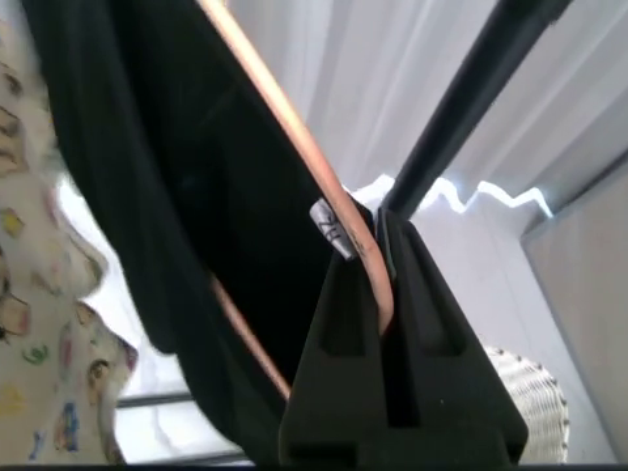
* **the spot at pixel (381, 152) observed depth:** 1168 millimetres
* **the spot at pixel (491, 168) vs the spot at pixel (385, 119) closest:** the spot at pixel (385, 119)
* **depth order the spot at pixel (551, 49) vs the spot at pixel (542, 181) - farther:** the spot at pixel (542, 181)
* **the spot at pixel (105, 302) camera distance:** 1087 millimetres
